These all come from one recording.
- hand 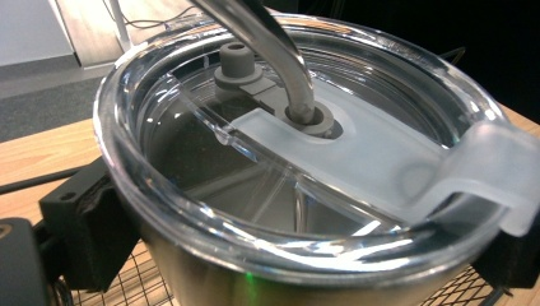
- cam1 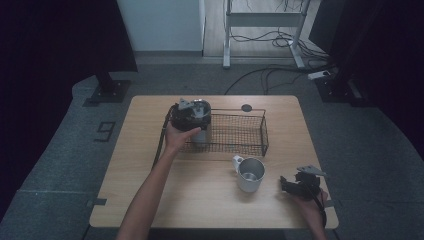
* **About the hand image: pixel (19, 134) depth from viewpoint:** 105.1 cm
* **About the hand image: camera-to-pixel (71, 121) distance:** 112.1 cm
